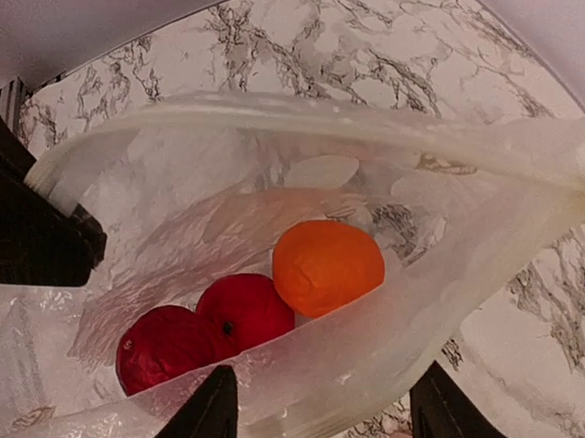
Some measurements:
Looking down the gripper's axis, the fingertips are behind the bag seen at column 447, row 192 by 25.9 cm.
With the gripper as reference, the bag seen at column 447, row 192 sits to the right.
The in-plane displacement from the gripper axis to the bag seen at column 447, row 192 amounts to 13.2 cm right and 6.7 cm down.
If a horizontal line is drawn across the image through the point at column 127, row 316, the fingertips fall below it.
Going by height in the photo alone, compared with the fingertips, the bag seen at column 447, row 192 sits higher.
